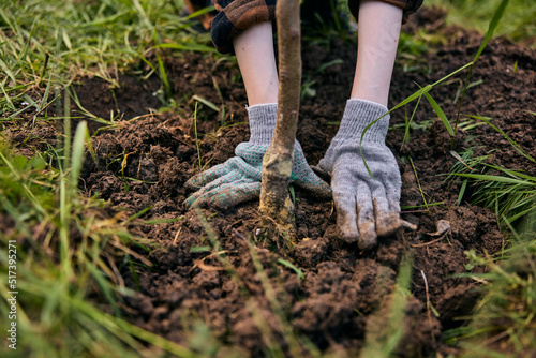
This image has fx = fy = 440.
To grasp the knitted glove cuff seen at 363,119, what opening width is needed, in millimetres? 69 mm
I'm about to grab the gray work glove seen at 356,181. How wide is it, in millimetres? 108 mm
